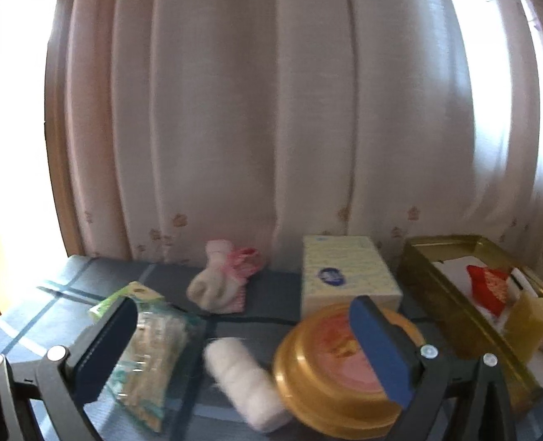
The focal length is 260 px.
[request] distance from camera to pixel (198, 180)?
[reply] 11.0 inches
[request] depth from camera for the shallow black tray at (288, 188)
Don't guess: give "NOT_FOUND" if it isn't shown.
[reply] NOT_FOUND
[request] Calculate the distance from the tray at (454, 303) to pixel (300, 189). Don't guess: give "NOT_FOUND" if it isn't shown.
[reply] 8.6 inches
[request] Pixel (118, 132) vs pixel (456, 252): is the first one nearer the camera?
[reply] yes
